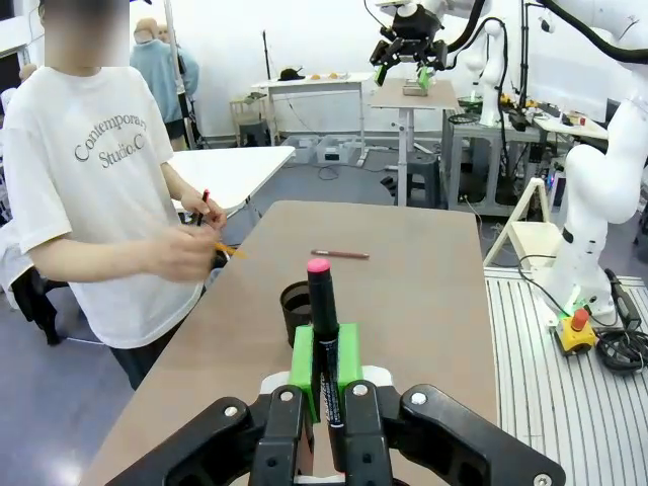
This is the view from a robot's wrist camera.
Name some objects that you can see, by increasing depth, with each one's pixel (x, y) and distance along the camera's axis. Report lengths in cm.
1. white table: [588, 418]; 56.1 cm
2. black pen holder cup: [295, 300]; 64.6 cm
3. white table: [232, 177]; 133.5 cm
4. white table: [549, 124]; 205.7 cm
5. white table: [441, 95]; 246.9 cm
6. black stool: [425, 165]; 258.4 cm
7. white table: [352, 82]; 328.4 cm
8. black cap: [289, 74]; 356.7 cm
9. clear plastic storage bin: [331, 149]; 379.4 cm
10. clear plastic storage bin: [305, 146]; 395.9 cm

